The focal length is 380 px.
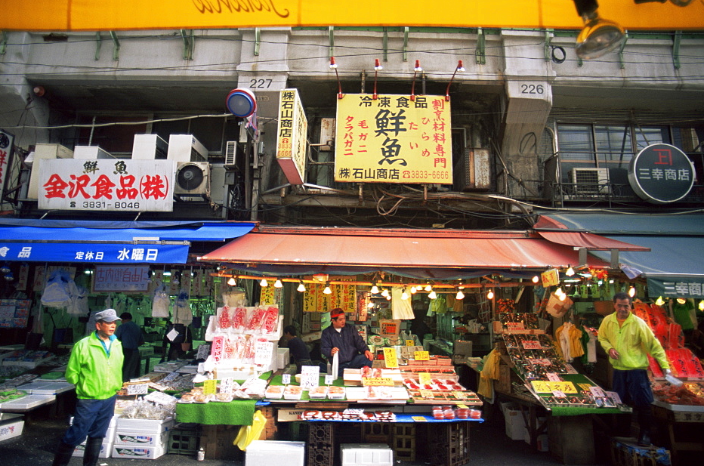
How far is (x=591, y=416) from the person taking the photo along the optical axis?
6.83 metres

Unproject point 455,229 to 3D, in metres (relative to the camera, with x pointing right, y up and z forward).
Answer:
(2.52, 0.10, 9.30)

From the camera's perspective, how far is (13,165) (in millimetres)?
10042

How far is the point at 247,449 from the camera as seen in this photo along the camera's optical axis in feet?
20.6

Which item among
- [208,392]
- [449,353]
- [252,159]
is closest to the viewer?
[208,392]

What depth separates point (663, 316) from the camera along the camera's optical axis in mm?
7881

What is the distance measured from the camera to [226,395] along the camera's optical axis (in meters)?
6.74

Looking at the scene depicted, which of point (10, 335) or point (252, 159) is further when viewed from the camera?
point (10, 335)

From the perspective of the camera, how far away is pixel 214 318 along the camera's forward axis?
833 cm

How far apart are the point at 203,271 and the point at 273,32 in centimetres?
625

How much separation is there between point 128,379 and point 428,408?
25.0ft

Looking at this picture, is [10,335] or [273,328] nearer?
[273,328]

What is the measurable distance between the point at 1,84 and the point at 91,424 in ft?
31.5

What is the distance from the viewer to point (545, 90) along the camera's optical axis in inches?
362

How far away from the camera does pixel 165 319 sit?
14.0 m

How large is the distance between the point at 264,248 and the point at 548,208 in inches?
269

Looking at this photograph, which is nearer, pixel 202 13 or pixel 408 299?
pixel 202 13

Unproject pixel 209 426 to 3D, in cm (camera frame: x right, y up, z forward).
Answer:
(-248, -337, 678)

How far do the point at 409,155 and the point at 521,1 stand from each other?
3.56 metres

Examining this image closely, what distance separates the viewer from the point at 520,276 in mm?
7448

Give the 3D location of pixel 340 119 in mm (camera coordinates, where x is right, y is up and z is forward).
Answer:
(-270, 2667, 8981)

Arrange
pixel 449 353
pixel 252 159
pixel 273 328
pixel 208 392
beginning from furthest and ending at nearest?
pixel 449 353 > pixel 252 159 > pixel 273 328 > pixel 208 392

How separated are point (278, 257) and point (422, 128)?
177 inches
